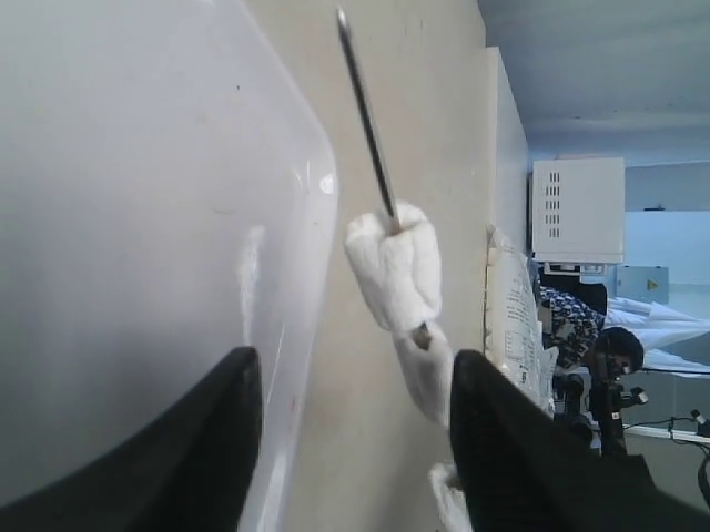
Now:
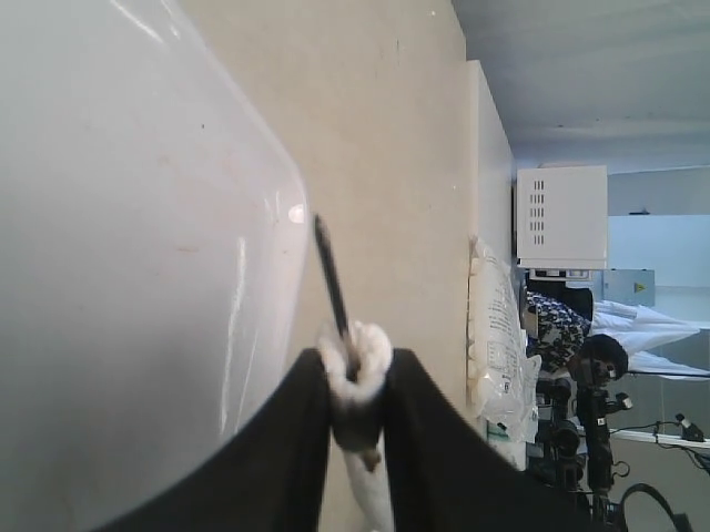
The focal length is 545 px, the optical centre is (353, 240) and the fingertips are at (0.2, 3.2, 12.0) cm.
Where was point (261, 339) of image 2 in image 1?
[292, 315]
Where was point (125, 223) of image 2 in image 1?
[165, 181]
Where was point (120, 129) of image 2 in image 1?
[161, 83]
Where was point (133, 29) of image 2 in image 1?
out of view
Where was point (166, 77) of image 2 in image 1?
[205, 33]
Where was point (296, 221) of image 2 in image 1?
[327, 191]
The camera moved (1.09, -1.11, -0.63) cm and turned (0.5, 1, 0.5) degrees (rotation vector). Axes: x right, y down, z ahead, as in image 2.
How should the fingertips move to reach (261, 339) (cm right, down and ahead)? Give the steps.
In image 1: (292, 315)
Lens distortion: small
Corrected for the turn = (292, 315) rotated by (-0.5, -1, -0.5) degrees = (283, 321)
Disparity in x = 283 - 261 = 22 px
Pixels from centre = 283 - 353 = -70 px
Depth = (focal length * move right - pixels from centre * move ahead) / disparity = (545 * 1.09 - (-70) * (-0.63)) / 22 = (594.05 - 44.1) / 22 = 549.95 / 22 = 25.0 cm
Right of the camera = (x - centre x) * depth / focal length = (261 - 353) * 25.0 / 545 = -4.2 cm
Down from the camera = (y - centre y) * depth / focal length = (339 - 240) * 25.0 / 545 = 4.5 cm
Offset = (right, down, depth) - fingertips = (-4.2, 4.5, 25.0) - (0.2, 3.2, 12.0) = (-4.4, 1.3, 13.0) cm
Between the fingers? no
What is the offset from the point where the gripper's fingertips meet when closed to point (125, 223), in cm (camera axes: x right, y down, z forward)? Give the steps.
In image 1: (165, 181)
Lens distortion: small
Corrected for the turn = (165, 181) rotated by (-0.5, -1, -0.5) degrees = (154, 187)
Disparity in y = 187 - 223 = -36 px
Pixels from centre = 187 - 240 = -53 px
Depth = (focal length * move down - pixels from centre * move ahead) / disparity = (545 * (-1.11) - (-53) * (-0.63)) / (-36) = (-604.95 - 33.39) / (-36) = -638.34 / (-36) = 17.7 cm
Right of the camera = (x - centre x) * depth / focal length = (125 - 353) * 17.7 / 545 = -7.4 cm
Down from the camera = (y - centre y) * depth / focal length = (223 - 240) * 17.7 / 545 = -0.6 cm
Offset = (right, down, depth) - fingertips = (-7.4, -0.6, 17.7) - (0.2, 3.2, 12.0) = (-7.6, -3.8, 5.7) cm
Between the fingers? no
